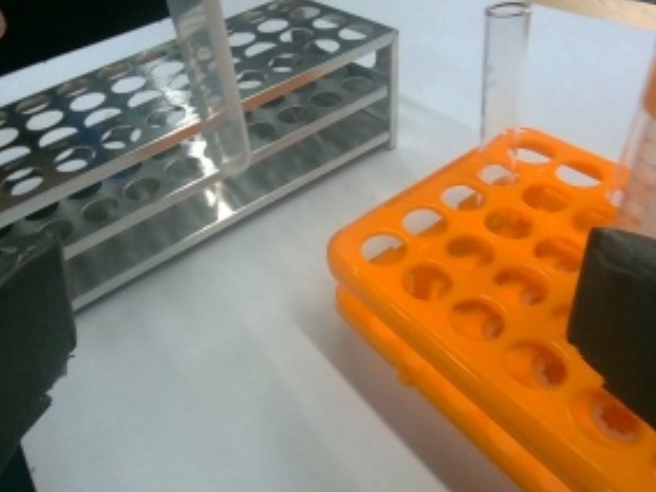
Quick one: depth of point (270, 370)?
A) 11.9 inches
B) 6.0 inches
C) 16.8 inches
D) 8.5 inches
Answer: D
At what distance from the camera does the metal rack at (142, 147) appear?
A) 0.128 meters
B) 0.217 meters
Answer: B
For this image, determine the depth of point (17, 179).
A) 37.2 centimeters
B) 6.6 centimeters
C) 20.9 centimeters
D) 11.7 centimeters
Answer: C
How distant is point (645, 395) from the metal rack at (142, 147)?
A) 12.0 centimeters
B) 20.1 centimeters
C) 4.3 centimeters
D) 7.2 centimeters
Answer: B
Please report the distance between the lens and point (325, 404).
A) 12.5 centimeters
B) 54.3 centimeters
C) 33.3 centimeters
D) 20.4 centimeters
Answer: D
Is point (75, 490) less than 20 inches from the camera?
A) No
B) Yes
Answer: B
